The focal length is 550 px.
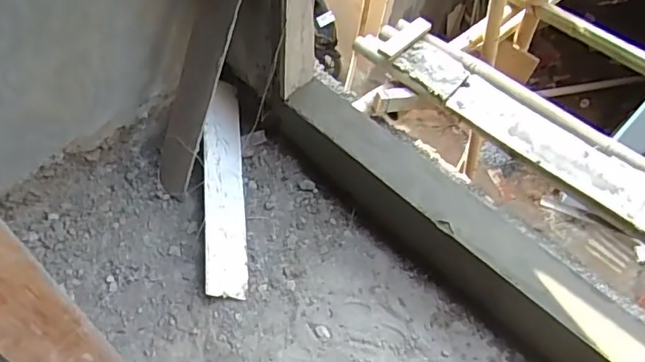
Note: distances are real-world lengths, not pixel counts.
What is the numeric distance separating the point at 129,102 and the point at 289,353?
75.9 cm

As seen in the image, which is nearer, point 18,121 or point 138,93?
point 18,121

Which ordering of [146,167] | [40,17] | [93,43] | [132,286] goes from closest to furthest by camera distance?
[40,17], [93,43], [132,286], [146,167]

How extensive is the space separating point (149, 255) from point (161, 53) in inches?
20.38

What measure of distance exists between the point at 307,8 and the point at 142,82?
0.474 meters

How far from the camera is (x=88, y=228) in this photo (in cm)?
143.0

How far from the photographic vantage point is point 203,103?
1323 millimetres

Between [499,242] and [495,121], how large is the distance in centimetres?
41.7

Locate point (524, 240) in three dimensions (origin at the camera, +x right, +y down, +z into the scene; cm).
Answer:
(47.8, 14.2, 129.3)

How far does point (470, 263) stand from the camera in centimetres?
130.4

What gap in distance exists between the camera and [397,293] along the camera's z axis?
1432mm

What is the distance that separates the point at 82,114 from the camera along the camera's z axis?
1.310 m

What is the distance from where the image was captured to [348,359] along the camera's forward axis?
135.6 cm

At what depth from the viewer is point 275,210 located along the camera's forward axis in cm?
150.5

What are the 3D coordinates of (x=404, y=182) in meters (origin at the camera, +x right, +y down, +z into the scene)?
(0.202, 0.004, 1.353)

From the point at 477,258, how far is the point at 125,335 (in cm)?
86.0

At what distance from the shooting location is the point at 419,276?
145.2 cm

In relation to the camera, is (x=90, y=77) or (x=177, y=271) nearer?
(x=90, y=77)

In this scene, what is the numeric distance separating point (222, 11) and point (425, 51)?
738 mm

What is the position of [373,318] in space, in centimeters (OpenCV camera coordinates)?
(13.1, 35.3, 140.3)

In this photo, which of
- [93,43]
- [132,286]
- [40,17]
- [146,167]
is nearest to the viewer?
[40,17]

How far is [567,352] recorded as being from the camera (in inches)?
49.86

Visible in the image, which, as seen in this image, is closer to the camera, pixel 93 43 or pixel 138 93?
pixel 93 43
